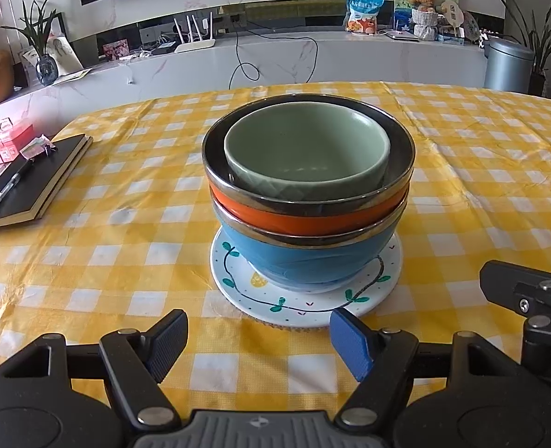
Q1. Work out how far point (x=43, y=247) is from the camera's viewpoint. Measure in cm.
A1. 31.0 cm

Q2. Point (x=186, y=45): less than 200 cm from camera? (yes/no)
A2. yes

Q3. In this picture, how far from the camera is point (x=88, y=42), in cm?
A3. 159.7 cm

